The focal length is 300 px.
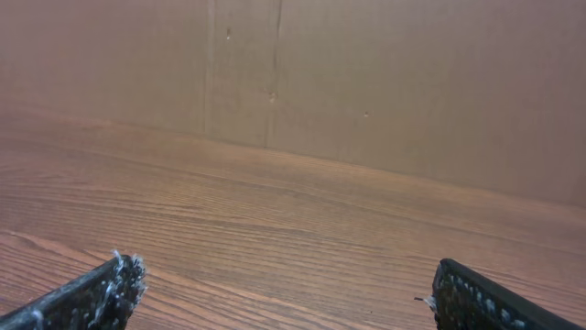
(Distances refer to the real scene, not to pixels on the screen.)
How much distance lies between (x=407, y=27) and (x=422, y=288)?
1.414 ft

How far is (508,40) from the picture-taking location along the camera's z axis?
0.501m

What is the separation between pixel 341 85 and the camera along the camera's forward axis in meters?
0.583

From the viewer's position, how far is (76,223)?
0.375 m

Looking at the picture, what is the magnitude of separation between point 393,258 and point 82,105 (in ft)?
2.522

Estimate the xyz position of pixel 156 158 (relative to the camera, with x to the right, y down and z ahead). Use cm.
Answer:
(-25.6, -1.1, 56.3)

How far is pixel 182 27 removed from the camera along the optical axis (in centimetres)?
60.2

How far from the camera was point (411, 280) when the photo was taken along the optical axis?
1.144 feet

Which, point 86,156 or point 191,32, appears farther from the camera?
point 191,32

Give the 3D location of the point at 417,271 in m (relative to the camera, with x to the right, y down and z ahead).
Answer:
(0.156, 0.132, 0.362)

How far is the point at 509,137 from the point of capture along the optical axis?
1.822 ft

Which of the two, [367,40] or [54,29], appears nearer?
[367,40]

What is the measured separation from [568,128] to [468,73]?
0.206 m

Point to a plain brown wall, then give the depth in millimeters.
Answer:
(366, 73), 566 millimeters

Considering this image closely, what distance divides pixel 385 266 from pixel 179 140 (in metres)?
0.490

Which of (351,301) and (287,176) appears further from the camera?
(287,176)

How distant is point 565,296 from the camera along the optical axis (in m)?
0.352

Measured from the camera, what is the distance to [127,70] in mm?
660
